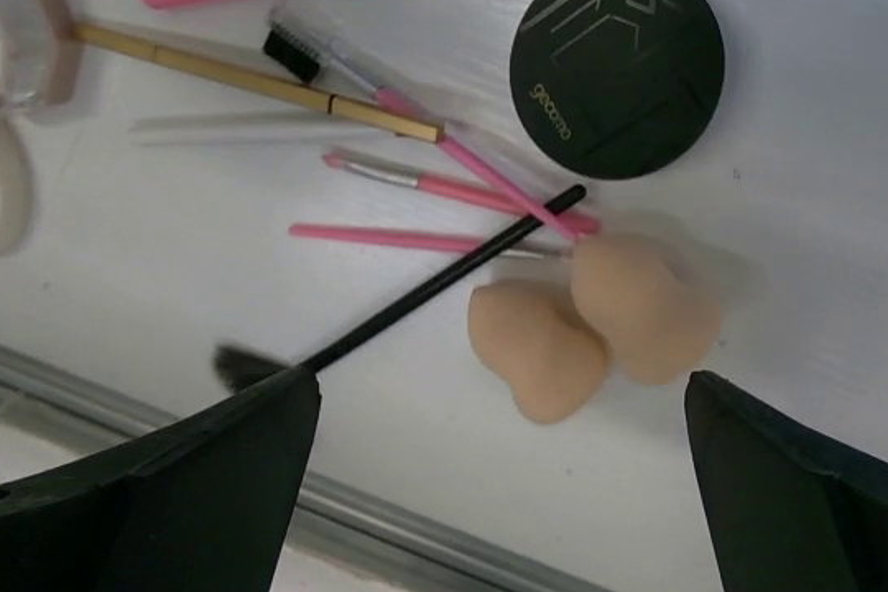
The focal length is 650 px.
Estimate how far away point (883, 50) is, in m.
0.19
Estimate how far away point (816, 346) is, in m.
0.23
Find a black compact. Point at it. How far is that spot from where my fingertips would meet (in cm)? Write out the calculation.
Where the fingertips would meet: at (498, 384), depth ≈ 14.9 cm
Black compact: at (617, 60), depth ≈ 18.5 cm
Forward = object depth - fingertip depth = 18.5 - 14.9 = 3.6 cm
Right of the fingertips ≈ 3.3 cm
Down from the fingertips ≈ -8.8 cm
Total distance = √(forward² + right² + down²) = √(3.6² + 3.3² + (-8.8)²) = 10.1 cm
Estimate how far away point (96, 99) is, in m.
0.26
